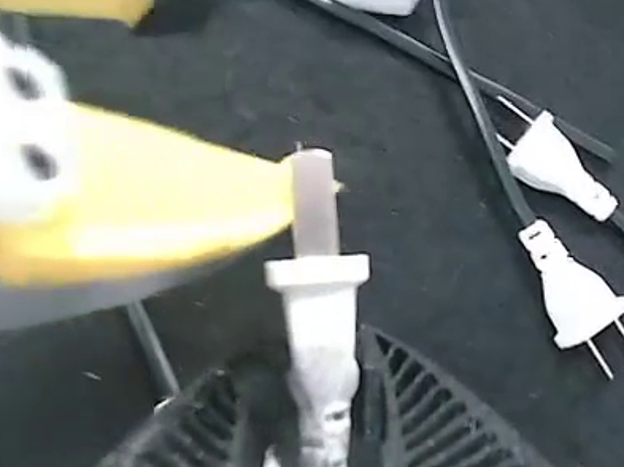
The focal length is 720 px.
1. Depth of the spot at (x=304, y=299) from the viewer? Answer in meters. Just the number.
0.111
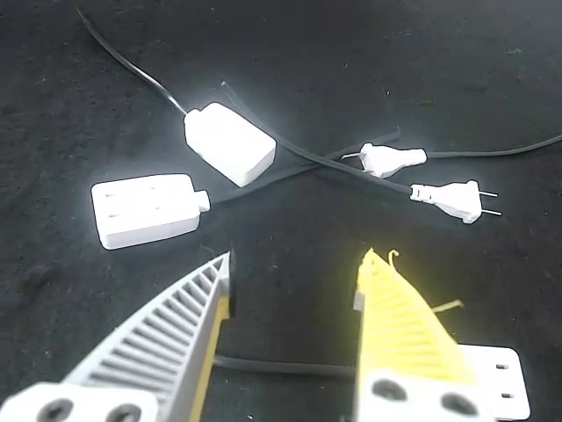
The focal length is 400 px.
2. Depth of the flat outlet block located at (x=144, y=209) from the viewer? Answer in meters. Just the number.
0.191
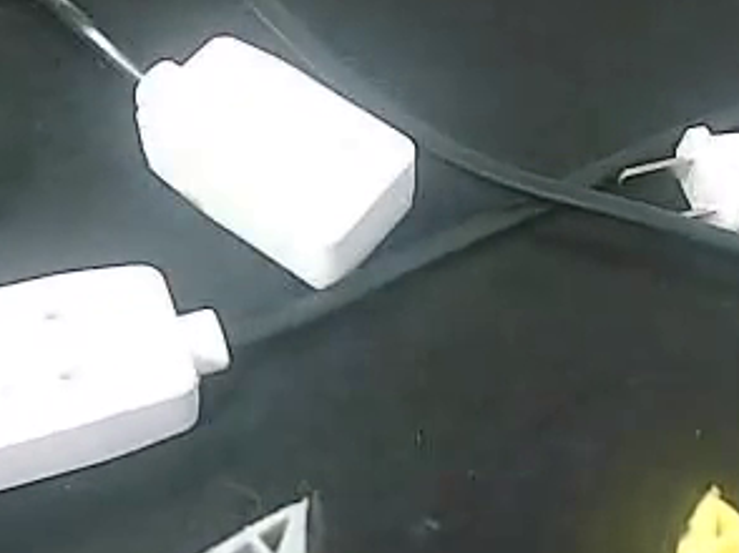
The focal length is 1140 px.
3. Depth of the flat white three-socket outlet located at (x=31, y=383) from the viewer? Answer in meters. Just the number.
0.185
